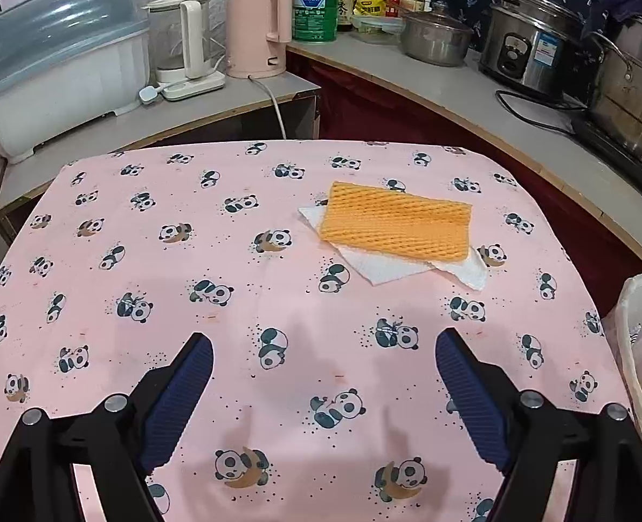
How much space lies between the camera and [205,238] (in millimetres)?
307

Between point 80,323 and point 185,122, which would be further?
point 185,122

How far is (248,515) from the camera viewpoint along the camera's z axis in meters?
0.157

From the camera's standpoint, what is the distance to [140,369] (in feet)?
0.705

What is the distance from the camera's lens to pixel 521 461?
0.053 meters

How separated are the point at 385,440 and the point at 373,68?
641 mm

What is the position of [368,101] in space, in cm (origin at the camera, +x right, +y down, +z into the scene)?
(10.3, -34.1, 64.7)

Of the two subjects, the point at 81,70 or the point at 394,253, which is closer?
the point at 394,253

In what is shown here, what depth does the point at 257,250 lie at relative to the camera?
0.301m

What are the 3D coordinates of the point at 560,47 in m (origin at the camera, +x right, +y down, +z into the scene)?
(0.539, -0.467, 0.478)

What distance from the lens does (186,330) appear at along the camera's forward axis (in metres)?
0.242

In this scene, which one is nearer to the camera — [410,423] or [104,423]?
[104,423]

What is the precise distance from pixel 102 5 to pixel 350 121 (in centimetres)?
63.2

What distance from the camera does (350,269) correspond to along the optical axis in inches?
11.37

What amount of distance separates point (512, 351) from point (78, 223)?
0.467 metres

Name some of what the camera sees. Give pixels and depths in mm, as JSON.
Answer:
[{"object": "pink panda-print cloth", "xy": [132, 270], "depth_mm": 276}]

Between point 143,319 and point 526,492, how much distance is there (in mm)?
273

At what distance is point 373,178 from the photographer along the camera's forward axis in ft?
1.241
